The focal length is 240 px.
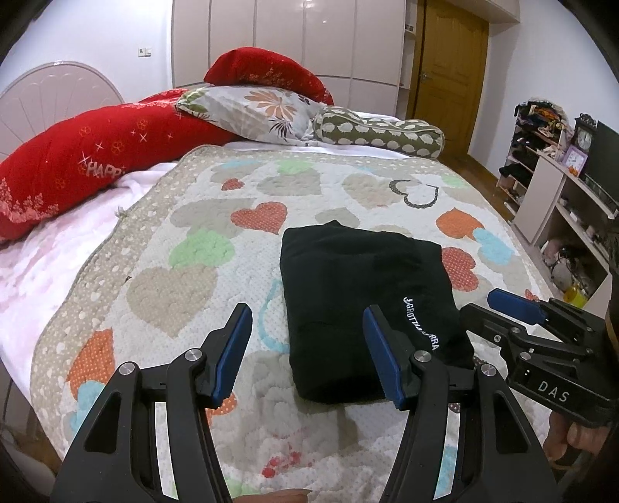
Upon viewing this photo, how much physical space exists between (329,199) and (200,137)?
1.485 feet

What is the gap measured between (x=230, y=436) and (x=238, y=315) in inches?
4.99

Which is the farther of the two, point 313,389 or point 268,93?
point 268,93

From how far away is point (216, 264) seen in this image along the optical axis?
0.946 ft

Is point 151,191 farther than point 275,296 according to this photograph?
Yes

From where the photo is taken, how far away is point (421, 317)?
0.203m

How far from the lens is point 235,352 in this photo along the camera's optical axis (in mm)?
88

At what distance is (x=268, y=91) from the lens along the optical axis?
65.6cm

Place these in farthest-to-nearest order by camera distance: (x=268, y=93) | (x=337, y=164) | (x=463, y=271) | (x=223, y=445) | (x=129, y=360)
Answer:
1. (x=268, y=93)
2. (x=337, y=164)
3. (x=463, y=271)
4. (x=129, y=360)
5. (x=223, y=445)

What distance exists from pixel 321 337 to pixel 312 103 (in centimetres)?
90.5

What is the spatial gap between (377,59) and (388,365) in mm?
2267

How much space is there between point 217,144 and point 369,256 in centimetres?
61.1

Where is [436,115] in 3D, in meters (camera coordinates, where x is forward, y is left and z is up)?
(2.212, -1.572, 1.664)

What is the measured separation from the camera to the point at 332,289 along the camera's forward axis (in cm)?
20.5

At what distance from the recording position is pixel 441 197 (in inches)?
17.33

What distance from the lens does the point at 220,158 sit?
539 millimetres

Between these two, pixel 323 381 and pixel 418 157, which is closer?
pixel 323 381

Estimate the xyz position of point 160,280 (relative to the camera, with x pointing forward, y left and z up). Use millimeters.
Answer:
(261, 186, -35)

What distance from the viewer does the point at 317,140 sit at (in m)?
0.680

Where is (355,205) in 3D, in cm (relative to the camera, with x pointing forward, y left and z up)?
(40.6, -8.6, 8.3)

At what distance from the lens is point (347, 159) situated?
564 millimetres

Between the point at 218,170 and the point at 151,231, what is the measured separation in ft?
0.729

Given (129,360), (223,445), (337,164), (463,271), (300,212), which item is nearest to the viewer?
(223,445)
